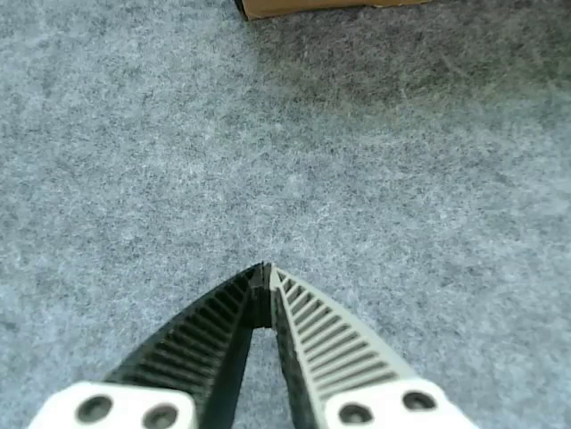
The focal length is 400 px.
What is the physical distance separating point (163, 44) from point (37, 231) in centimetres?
8.5

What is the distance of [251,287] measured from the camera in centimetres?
11.8

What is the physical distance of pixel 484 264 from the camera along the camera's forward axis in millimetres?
135

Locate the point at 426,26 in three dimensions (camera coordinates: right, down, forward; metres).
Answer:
(0.052, -0.069, 0.149)

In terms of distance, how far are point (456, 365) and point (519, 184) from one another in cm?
6.4

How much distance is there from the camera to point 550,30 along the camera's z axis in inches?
5.70

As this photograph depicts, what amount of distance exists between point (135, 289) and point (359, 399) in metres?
0.10

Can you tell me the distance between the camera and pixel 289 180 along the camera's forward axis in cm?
14.6

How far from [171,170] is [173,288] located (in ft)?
0.14

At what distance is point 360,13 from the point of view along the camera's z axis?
152 mm

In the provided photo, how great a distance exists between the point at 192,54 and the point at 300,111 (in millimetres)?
48

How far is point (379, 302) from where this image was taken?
0.446 ft

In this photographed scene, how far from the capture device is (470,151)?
141 mm

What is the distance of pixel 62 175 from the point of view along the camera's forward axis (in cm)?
15.3

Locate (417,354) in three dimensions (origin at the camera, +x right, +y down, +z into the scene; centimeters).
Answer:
(4.3, 4.6, 13.2)

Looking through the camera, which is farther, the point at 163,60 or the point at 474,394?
the point at 163,60

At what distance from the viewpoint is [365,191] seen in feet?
0.47

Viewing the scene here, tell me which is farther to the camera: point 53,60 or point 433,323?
point 53,60

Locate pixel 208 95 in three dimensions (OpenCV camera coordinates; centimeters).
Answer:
(-2.9, -4.5, 15.3)

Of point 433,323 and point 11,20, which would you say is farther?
point 11,20

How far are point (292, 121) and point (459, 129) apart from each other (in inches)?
2.34
